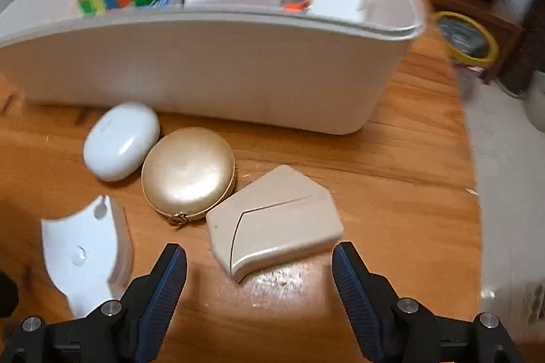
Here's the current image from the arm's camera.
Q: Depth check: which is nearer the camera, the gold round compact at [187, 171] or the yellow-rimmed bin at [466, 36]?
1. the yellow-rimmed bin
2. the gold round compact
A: 2.
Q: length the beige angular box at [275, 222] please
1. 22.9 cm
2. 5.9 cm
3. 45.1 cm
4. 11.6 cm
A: 2.
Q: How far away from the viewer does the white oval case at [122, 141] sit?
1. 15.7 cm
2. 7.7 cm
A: 1.
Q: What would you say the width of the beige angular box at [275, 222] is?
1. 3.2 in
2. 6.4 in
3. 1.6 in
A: 3.
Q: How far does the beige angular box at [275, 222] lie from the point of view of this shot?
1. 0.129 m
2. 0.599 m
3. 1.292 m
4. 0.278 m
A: 1.
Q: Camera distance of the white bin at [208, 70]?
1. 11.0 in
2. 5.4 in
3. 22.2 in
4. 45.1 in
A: 2.
